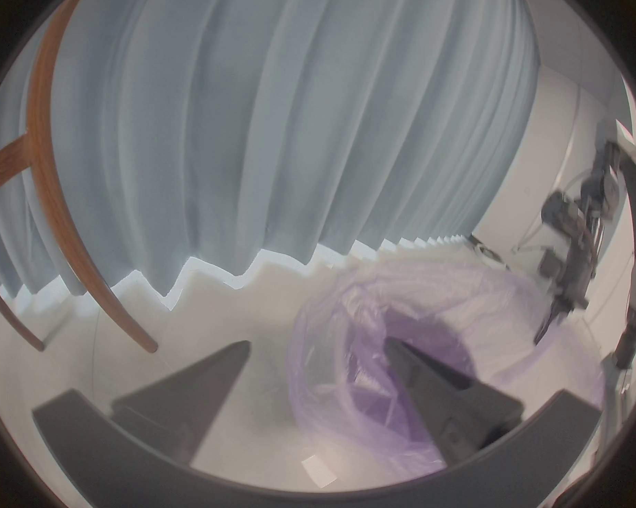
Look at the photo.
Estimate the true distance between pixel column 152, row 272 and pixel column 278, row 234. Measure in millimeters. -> 325
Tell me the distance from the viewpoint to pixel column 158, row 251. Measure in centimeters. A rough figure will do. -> 27
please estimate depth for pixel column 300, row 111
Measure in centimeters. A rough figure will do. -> 31
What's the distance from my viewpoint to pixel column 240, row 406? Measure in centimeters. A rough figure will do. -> 25
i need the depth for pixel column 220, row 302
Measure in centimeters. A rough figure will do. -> 39
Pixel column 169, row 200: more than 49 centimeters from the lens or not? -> no
